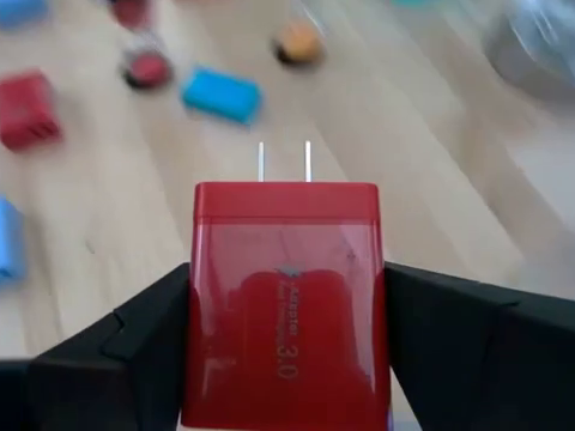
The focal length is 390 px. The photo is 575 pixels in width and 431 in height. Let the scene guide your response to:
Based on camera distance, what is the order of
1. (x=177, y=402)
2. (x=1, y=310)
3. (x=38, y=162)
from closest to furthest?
1. (x=177, y=402)
2. (x=1, y=310)
3. (x=38, y=162)

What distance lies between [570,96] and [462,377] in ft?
1.300

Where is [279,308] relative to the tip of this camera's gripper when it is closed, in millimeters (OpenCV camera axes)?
(-1, 3, -22)

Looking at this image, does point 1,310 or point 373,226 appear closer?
point 373,226

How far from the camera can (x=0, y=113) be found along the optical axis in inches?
11.30

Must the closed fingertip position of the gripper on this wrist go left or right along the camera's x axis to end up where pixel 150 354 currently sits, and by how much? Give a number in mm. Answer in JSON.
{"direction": "left", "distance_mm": 23}

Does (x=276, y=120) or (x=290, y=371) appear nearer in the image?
(x=290, y=371)

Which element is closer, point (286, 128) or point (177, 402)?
point (177, 402)

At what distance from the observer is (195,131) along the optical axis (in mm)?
330

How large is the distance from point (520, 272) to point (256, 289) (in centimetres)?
28.0

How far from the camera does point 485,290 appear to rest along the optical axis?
2.91 inches

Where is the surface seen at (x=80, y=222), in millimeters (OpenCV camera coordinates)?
(-158, 5, 284)

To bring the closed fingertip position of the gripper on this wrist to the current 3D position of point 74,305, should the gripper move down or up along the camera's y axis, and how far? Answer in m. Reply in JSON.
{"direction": "down", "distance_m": 0.045}

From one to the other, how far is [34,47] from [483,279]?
44.7 cm

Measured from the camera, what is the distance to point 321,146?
13.23 inches

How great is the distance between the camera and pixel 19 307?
9.92 inches

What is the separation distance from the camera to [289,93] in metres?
0.359

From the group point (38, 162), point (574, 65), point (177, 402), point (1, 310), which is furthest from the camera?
point (574, 65)

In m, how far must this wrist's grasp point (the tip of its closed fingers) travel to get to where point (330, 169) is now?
0.227

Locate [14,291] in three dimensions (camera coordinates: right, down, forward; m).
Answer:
(-0.192, 0.054, 0.256)

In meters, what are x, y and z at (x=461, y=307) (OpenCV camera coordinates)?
(0.030, 0.016, 0.070)

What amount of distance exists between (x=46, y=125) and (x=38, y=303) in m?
0.143

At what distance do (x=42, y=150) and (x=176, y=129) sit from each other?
4.47 inches

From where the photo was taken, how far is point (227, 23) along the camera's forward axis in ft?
1.290

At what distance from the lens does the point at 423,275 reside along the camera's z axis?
88 mm

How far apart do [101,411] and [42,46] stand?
0.423 metres

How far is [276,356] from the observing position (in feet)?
0.278
